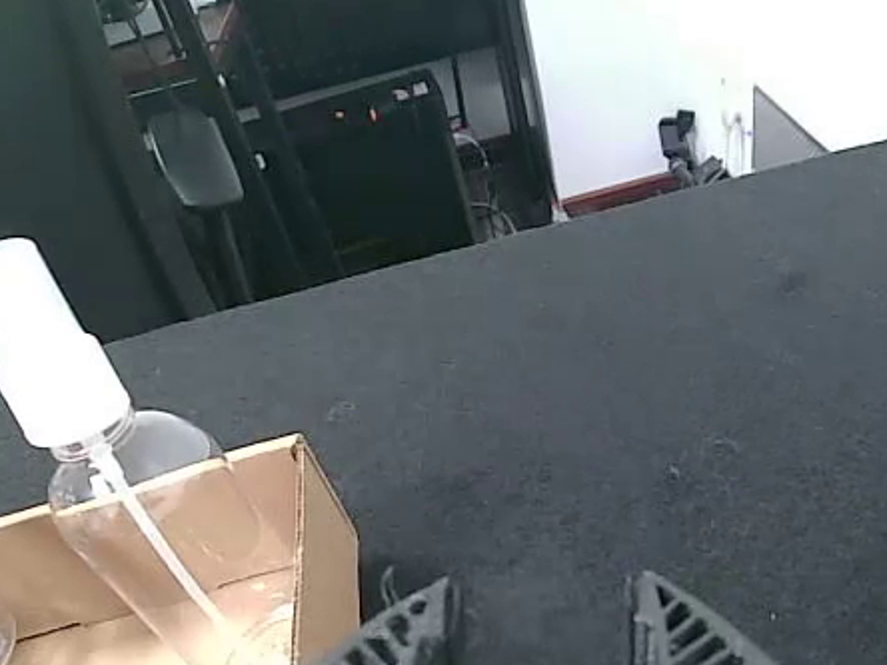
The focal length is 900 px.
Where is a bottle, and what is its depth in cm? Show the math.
Position in the image: (148, 502)
Endpoints: (58, 527), (177, 417)
Size in pixels = sqrt((177 - 58)^2 + (527 - 417)^2) = 162 px
Real size: about 3.5 cm
Depth = focal length * real size / size in pixels = 900 * 3.5 / 162 = 19.4 cm
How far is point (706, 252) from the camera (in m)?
0.373
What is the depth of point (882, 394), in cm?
30.2
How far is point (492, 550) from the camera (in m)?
0.289
